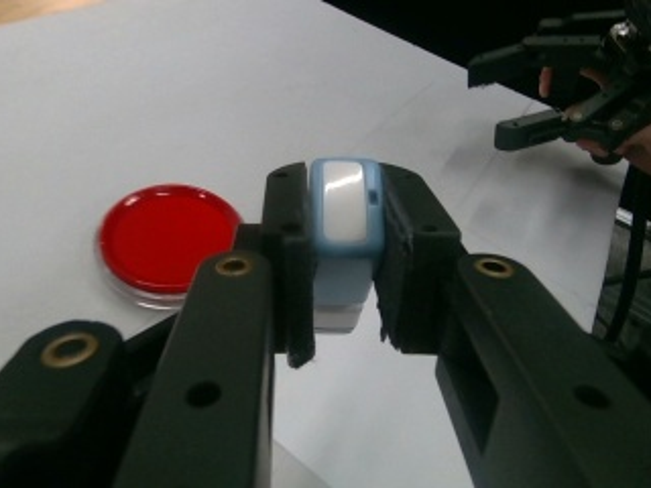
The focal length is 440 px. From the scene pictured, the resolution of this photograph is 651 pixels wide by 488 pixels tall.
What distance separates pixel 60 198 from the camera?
249 millimetres

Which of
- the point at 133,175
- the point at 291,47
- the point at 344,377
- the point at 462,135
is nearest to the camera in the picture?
the point at 344,377

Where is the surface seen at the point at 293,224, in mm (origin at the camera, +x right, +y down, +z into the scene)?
(-6, -4, 88)

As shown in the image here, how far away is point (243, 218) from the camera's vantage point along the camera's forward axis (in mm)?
253

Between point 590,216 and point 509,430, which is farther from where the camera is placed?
point 590,216

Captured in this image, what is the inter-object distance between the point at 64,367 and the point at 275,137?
0.299 meters

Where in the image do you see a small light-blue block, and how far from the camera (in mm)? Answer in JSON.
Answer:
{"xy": [344, 238], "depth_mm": 99}

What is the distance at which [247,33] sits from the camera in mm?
446

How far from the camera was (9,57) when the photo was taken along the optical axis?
32.7 cm

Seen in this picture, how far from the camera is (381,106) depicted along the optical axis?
0.404 meters

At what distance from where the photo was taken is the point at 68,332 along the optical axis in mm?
62

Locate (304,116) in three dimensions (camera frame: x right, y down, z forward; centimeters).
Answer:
(-1.8, -10.6, 36.6)

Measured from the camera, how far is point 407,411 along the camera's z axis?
21.3 cm

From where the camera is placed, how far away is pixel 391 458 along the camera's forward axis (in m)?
0.196

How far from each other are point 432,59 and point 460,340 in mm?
478

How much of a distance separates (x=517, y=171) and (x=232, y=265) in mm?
360

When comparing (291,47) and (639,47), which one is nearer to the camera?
(639,47)

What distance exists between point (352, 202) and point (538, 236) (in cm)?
27.1
